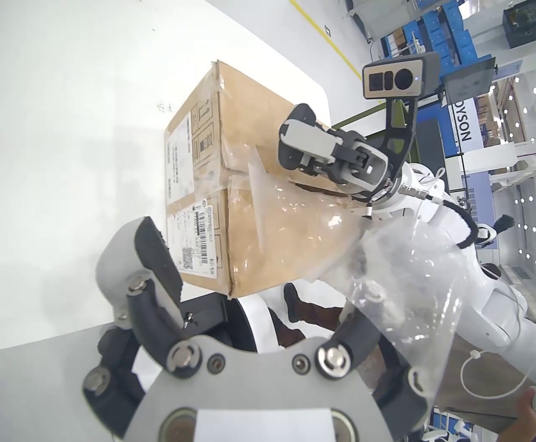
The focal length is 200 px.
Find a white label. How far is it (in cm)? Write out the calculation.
Pixel: (190, 229)
Edges: (189, 207), (193, 274)
Size in the image = sqrt((193 - 189)**2 + (274 - 207)**2) = 67 px
Real size ~ 8.1 cm
Distance from the camera = focal length * real size / size in the image = 200 * 8.1 / 67 = 24.2 cm
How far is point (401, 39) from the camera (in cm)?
389.6
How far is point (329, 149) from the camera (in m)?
0.176
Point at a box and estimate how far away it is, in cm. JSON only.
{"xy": [229, 115], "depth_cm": 20.7}
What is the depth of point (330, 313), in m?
1.182
